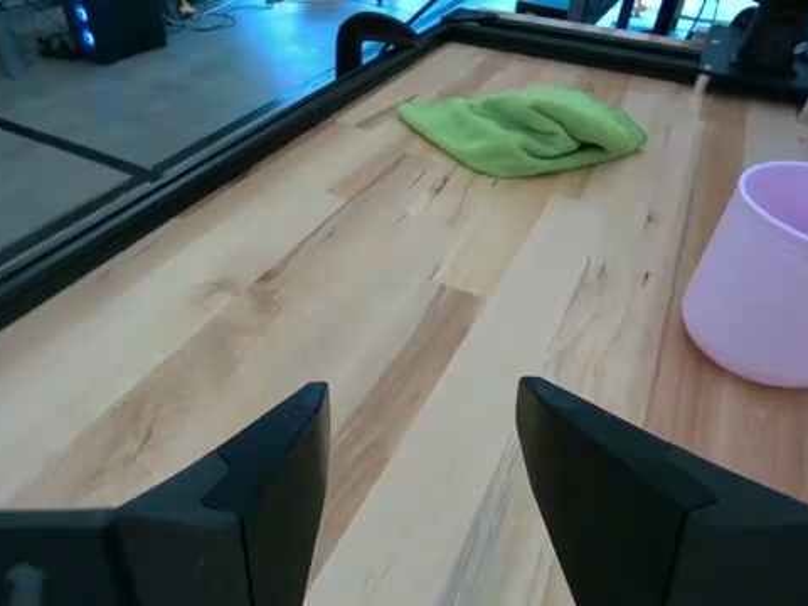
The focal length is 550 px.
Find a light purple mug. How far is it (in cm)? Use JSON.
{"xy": [793, 297], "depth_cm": 24.2}
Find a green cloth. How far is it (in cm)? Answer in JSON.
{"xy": [542, 128], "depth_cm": 42.9}
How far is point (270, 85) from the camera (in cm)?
285.2
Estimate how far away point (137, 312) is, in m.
0.317
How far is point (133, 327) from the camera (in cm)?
30.8
